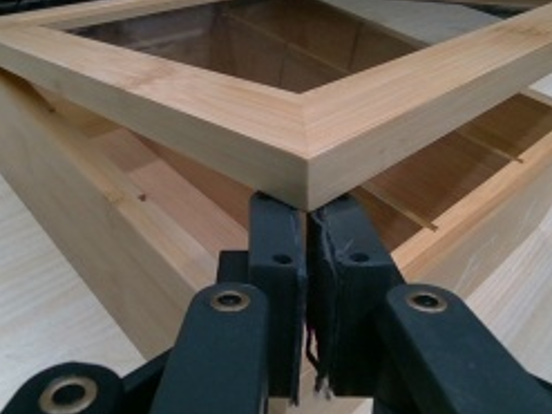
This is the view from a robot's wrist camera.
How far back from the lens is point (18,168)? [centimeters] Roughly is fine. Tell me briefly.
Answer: The distance from the camera to point (18,168) is 24 cm.
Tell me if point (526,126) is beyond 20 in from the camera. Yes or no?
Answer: No.
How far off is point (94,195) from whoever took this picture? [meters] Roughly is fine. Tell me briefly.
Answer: The z-distance from the camera to point (94,195) is 0.17 m.
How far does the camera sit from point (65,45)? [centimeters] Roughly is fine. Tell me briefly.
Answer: The range from the camera to point (65,45) is 19 cm.
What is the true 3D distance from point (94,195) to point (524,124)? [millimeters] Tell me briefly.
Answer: The estimated distance from point (524,124) to point (94,195) is 226 mm.
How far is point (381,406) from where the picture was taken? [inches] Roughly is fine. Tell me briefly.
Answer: The depth of point (381,406) is 3 in.
